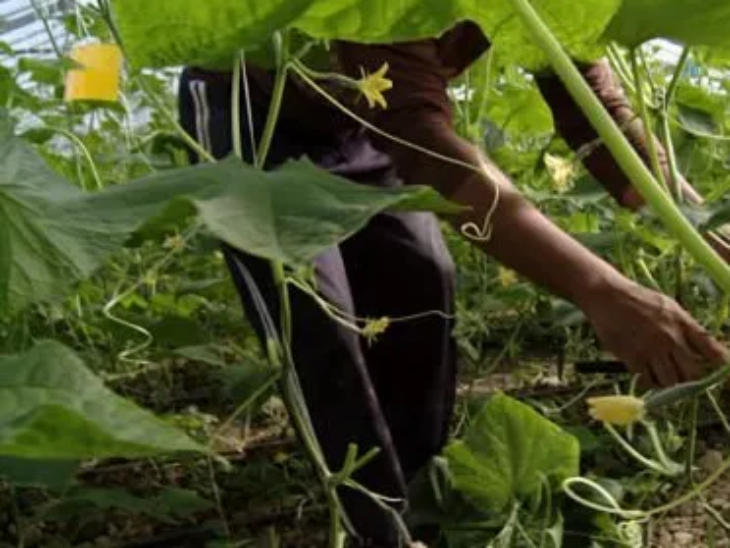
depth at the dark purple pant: 9.6 ft
